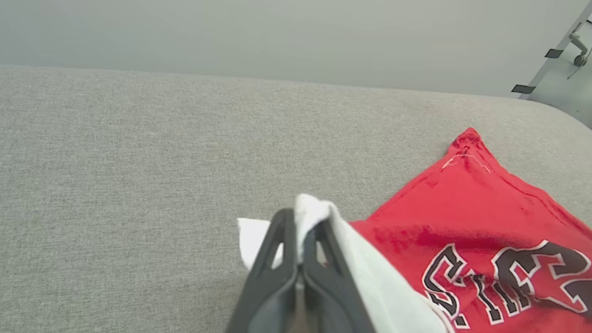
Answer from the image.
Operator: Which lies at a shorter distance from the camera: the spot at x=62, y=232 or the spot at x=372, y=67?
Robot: spot at x=62, y=232
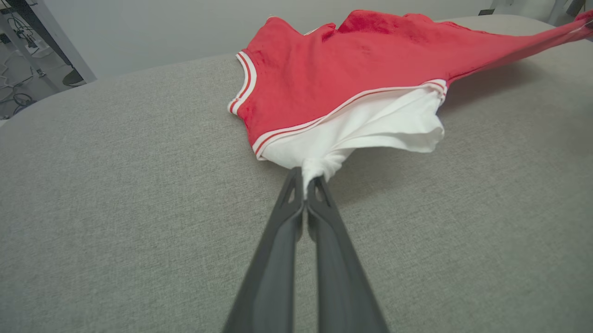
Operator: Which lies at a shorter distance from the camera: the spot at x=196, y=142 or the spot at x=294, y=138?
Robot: spot at x=294, y=138
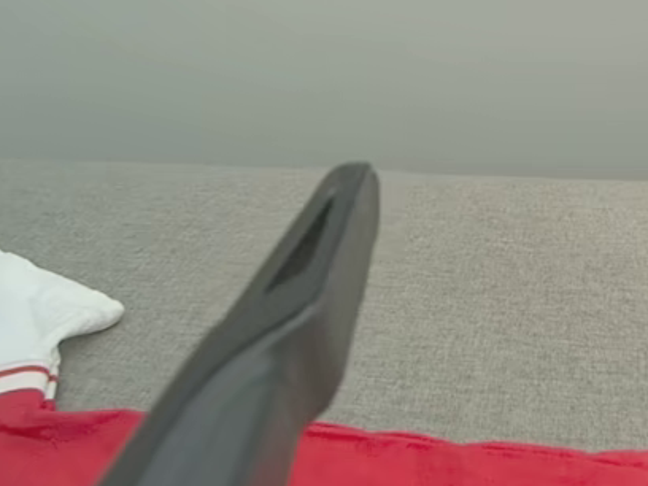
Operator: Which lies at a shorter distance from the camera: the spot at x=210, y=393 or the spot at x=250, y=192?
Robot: spot at x=210, y=393
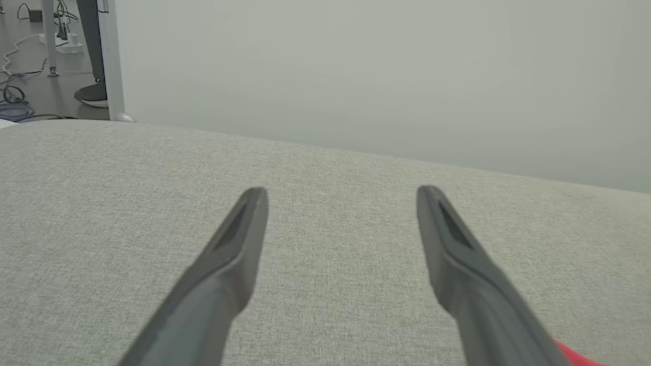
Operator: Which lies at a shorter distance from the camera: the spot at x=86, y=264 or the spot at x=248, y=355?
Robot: spot at x=248, y=355
